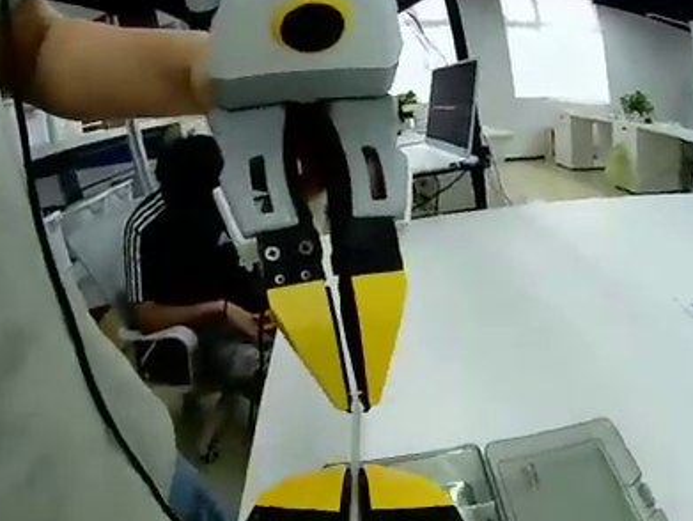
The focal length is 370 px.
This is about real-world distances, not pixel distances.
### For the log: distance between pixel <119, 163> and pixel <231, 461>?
They're about 2128 millimeters apart.

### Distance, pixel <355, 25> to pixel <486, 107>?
I get 4781 millimeters.

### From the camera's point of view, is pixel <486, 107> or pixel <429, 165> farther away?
Pixel <486, 107> is further.

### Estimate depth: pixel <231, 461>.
I'd estimate 1093 millimeters.

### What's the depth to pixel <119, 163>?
Somewhere near 2204 millimeters.

